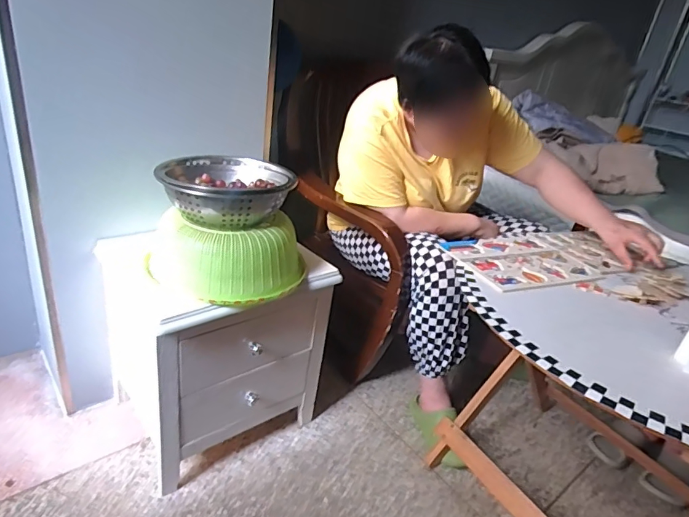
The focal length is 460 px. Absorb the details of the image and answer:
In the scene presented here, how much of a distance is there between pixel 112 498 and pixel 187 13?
1.14 metres

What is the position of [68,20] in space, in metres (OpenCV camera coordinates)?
(-0.532, -0.459, 0.844)

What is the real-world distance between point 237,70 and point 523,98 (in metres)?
1.58

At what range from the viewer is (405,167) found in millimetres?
1241

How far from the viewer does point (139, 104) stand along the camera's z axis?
42.17 inches

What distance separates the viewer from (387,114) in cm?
121.2

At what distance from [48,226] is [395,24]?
1.43m

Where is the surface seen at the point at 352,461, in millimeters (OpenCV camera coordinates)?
(20, 524, 1187)

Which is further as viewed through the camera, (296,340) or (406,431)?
(406,431)

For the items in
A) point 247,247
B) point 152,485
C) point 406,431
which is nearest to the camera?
point 247,247

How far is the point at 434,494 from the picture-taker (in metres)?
1.15

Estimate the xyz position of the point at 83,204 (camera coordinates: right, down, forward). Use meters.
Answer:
(-0.611, -0.127, 1.027)

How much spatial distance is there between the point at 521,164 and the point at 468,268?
1.498 ft

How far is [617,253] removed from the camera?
111.6 centimetres

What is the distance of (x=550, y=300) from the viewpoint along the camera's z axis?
0.95m

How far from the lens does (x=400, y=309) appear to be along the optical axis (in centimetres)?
125.1

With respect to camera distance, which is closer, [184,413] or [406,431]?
[184,413]

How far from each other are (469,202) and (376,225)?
0.31 m

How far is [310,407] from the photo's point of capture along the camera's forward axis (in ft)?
4.10

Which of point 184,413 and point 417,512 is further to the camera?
point 417,512

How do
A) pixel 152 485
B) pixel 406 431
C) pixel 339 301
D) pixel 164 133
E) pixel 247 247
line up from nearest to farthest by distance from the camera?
pixel 247 247 < pixel 152 485 < pixel 164 133 < pixel 406 431 < pixel 339 301

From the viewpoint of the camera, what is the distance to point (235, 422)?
1.06 metres

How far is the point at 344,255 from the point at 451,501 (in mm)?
721
